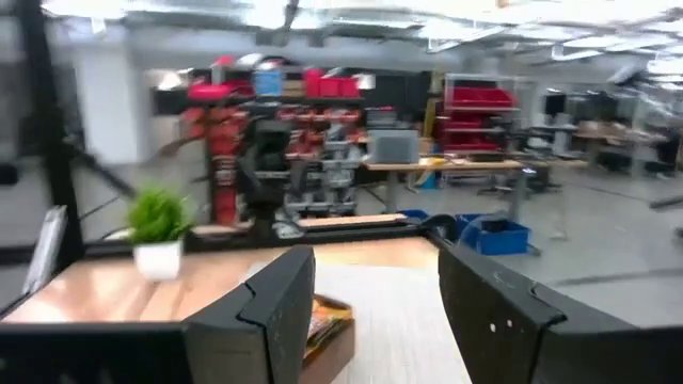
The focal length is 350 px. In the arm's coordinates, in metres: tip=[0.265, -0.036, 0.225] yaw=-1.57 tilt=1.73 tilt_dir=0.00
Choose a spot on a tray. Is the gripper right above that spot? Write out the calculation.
Tray: at (333, 340)
Where the gripper would land: below the image
Error right in the image ≈ -0.026 m
Error up in the image ≈ 0.219 m
Image right, in the arm's axes = (cos(yaw), sin(yaw)) = (cos(-1.57), sin(-1.57)) = (0.001, -1.000)
Image up, in the arm's axes = (-sin(yaw), cos(yaw)) = (1.000, 0.001)
Move = error right × image right + error up × image up = -0.026 × (0.001, -1.000) + 0.219 × (1.000, 0.001) = (0.219, 0.026) m
Goal = tip + move = (0.265, -0.036) + (0.219, 0.026) = (0.484, -0.010) m
Length of the move = √(0.219² + 0.026²) = 0.221 m
Lined up (within 0.02 m)? 0.221 ≥ 0.02, so no
